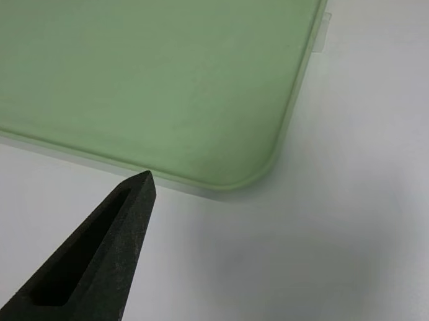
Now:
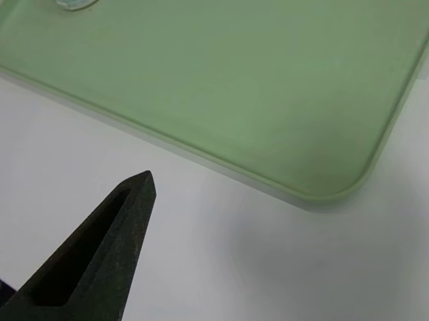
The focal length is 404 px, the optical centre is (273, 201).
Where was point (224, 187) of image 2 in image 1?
hidden
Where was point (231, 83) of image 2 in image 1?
[124, 81]
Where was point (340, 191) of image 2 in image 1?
[249, 177]
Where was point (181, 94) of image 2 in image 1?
[72, 100]
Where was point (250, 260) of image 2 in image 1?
[168, 263]
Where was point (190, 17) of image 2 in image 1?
[72, 16]
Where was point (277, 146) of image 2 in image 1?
[180, 140]
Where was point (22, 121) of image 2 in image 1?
out of view
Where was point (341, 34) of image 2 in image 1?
[232, 16]
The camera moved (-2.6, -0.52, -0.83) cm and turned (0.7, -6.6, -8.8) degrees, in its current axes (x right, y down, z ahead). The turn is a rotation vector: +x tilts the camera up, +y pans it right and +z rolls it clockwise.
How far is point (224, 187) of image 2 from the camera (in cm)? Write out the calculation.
Same point in image 1: hidden, so can't triangulate
Estimated depth ≈ 27.5 cm
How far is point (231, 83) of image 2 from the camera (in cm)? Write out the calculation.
Same point in image 1: (124, 81)
Lens distortion: small
Without the rotation = (124, 81) rotated by (-0.7, 6.6, 8.8) degrees = (194, 73)
Parallax in x = 194 − 231 = -37 px
Pixels from centre = 194 − 273 = -79 px
Depth = (focal length × move right − pixels from centre × move ahead) / parallax = (404 × (-2.6) − (-79) × (-0.83)) / (-37) = (-1050.4 − 65.57) / (-37) = -1115.97 / (-37) = 30.2 cm
